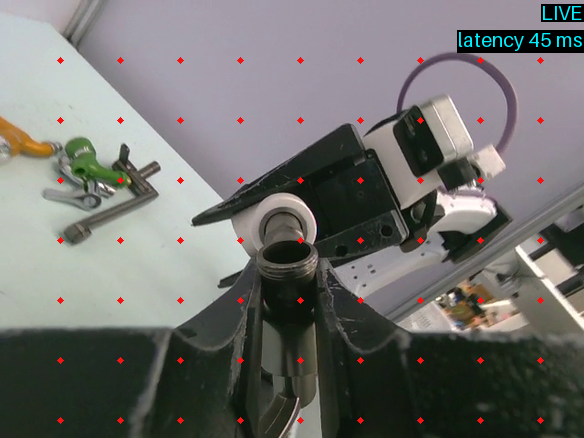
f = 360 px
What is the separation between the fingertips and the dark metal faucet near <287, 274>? I'd put it at 3.0 cm.
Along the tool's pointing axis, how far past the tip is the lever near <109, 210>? Roughly 25.5 cm ahead of the tips.
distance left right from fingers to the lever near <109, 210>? That's 26.2 cm to the left.
